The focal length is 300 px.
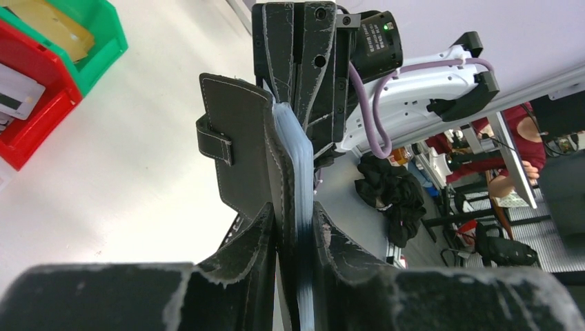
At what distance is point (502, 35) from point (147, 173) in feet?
2.621

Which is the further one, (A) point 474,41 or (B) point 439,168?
(B) point 439,168

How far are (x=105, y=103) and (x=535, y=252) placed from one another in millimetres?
4676

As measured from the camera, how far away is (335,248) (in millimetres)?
85

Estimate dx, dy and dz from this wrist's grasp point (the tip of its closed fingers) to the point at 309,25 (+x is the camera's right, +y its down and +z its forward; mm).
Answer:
(10, -112, 48)

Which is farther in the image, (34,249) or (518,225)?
(518,225)

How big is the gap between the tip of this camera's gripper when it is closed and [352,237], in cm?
70.3

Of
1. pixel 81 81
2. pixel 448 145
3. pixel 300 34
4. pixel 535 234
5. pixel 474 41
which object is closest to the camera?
pixel 300 34

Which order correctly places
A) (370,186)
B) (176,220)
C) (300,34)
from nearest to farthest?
1. (300,34)
2. (176,220)
3. (370,186)

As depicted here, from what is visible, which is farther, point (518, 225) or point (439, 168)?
point (518, 225)

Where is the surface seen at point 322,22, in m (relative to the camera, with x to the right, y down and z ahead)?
(0.017, -0.096, 0.197)

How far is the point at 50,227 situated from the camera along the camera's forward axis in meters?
0.347

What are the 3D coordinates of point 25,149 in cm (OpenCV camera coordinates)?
(-29.9, -1.9, 32.5)

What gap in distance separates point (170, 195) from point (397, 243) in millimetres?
744

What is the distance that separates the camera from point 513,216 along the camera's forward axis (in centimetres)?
408.4

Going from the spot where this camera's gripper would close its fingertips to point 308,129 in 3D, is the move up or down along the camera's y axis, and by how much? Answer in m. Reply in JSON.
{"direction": "up", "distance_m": 0.046}

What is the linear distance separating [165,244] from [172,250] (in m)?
0.013

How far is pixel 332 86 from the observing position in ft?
0.722

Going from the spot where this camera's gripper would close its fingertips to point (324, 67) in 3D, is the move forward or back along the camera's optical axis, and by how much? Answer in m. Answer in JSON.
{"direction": "forward", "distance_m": 0.046}

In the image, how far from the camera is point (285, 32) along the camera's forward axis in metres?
0.199

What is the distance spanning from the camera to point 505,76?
73.4 cm

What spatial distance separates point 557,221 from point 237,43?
4722mm

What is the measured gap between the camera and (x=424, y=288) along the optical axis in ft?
0.105

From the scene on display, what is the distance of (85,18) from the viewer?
0.422 m

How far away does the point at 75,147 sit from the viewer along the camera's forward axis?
1.281 ft

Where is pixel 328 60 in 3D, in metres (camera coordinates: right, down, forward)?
(0.022, -0.076, 0.213)

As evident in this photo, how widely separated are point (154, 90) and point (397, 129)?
0.690 meters
